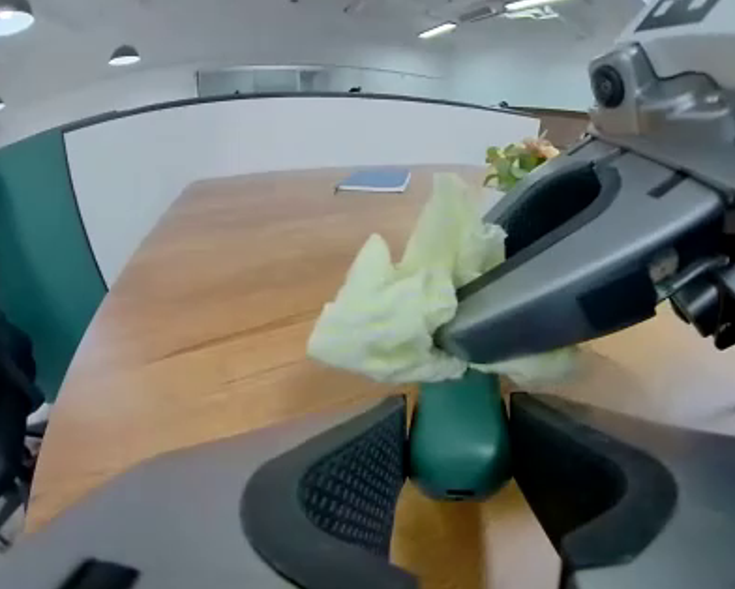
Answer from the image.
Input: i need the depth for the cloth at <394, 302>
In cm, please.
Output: 10.9
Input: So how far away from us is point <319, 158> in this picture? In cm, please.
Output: 84.4
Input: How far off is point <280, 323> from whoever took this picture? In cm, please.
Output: 23.1
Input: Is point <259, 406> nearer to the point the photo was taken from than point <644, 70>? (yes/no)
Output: no
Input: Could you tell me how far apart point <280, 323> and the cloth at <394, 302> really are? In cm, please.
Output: 14.6
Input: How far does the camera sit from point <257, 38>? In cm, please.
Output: 387.3
